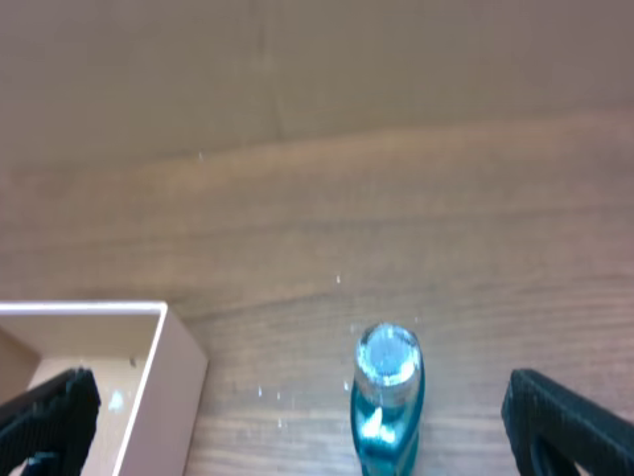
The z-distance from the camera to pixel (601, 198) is 18 in.
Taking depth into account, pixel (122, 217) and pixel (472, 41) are 19 in apart.
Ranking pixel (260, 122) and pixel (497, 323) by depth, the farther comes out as pixel (260, 122).
